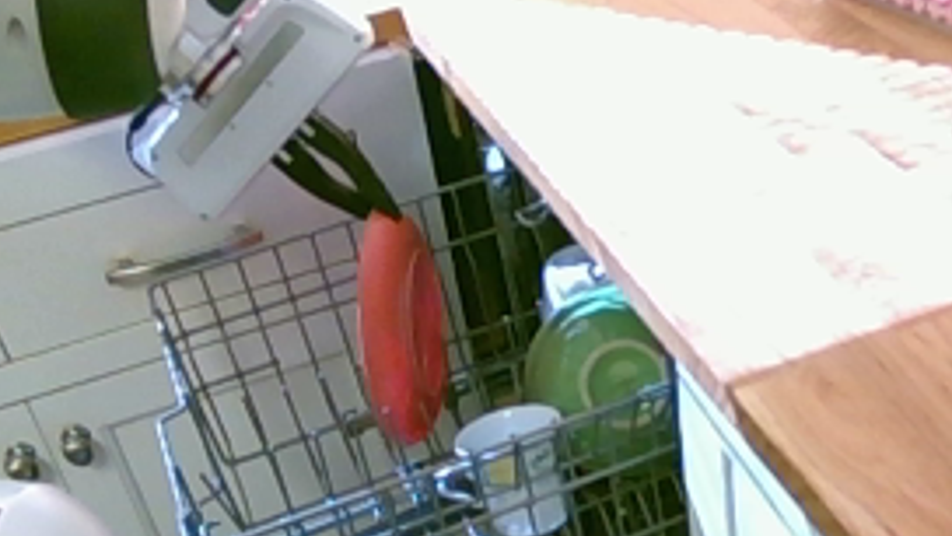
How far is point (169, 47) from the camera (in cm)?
97.6
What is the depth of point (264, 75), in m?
1.012
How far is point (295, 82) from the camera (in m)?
1.011
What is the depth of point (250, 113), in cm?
102.2
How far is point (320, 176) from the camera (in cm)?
104.9
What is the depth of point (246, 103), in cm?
101.9
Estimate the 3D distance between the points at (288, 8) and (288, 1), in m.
0.007
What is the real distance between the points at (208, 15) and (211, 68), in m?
0.039
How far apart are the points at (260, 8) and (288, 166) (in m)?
0.120
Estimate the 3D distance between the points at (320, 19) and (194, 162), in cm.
15.1
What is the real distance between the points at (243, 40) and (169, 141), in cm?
10.3
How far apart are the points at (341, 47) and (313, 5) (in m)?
0.035
